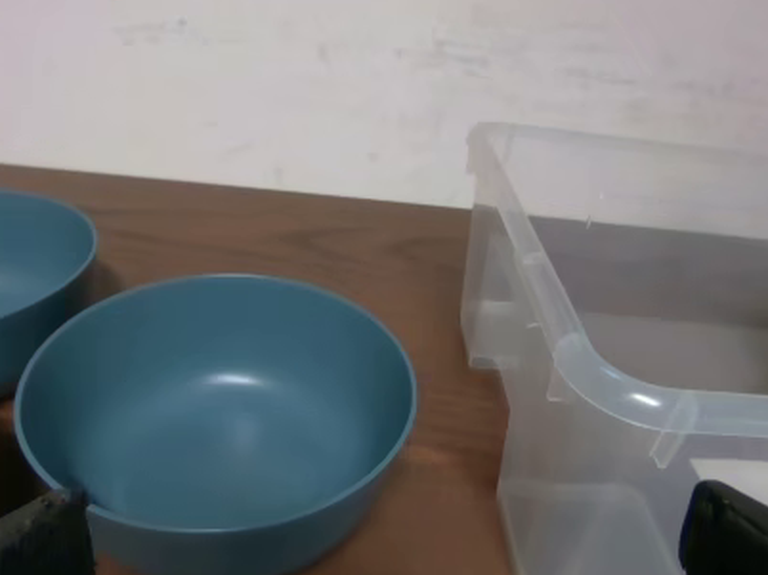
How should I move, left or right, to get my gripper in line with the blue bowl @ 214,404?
left

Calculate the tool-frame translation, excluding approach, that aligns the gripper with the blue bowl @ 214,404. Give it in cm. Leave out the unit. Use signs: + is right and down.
[-8.9, 13.0]

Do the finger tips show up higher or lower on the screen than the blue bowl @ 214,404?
lower

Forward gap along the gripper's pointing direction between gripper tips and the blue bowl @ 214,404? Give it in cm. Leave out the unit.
21.1

